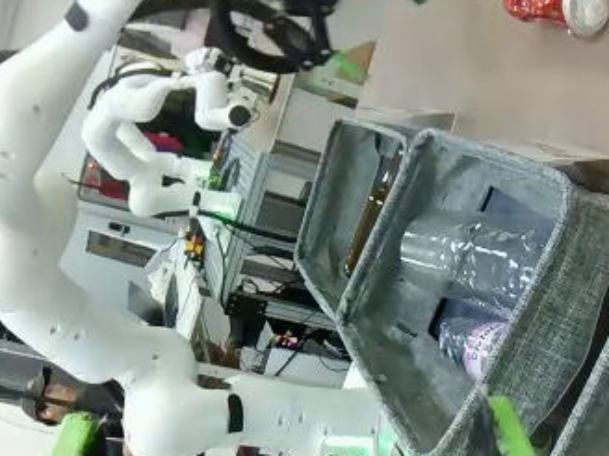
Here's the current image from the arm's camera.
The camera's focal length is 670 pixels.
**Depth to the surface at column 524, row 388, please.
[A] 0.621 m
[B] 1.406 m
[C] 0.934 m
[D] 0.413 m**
D

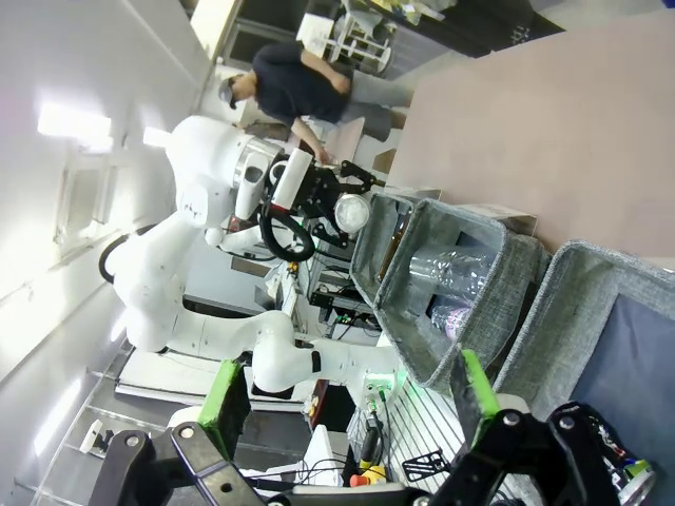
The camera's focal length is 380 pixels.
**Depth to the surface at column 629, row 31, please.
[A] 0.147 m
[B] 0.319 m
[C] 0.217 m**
B

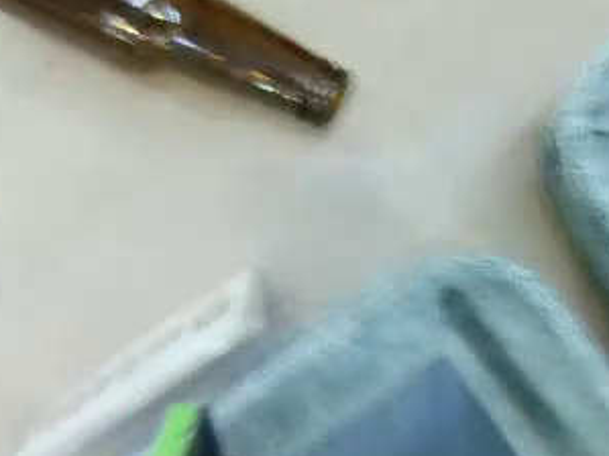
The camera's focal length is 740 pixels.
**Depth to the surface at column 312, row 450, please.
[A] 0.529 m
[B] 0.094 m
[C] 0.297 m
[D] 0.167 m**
C

